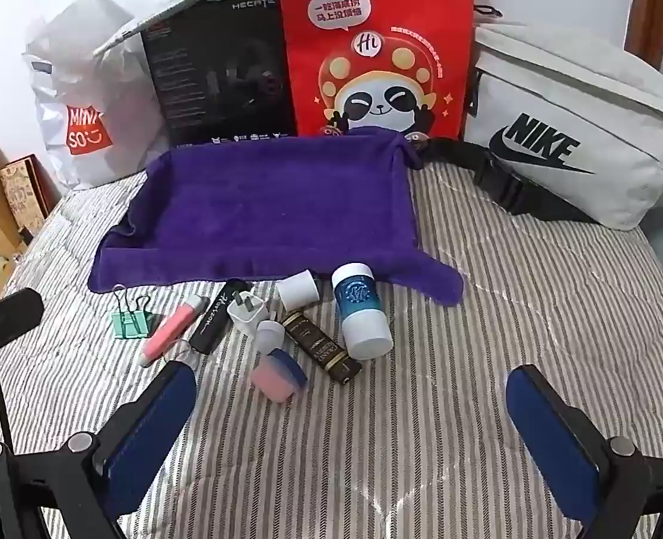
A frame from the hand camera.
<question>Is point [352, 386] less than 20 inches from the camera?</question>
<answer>Yes</answer>
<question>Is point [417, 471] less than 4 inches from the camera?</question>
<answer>No</answer>
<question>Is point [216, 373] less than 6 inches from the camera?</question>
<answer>No</answer>
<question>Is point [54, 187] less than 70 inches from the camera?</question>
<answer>Yes</answer>
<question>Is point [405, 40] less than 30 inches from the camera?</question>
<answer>Yes</answer>
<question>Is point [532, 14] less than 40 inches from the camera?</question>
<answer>Yes</answer>
